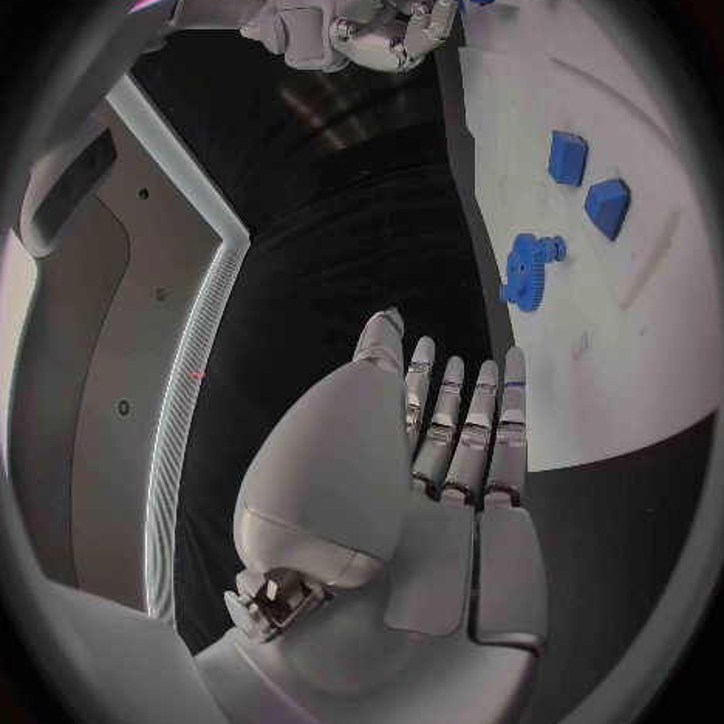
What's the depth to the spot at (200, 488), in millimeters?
887 millimeters
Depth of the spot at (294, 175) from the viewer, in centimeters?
108.8 centimeters
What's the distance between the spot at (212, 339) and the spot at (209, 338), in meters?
0.025 meters
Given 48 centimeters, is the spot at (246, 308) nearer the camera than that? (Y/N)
N
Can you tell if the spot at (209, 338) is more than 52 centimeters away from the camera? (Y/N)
Y
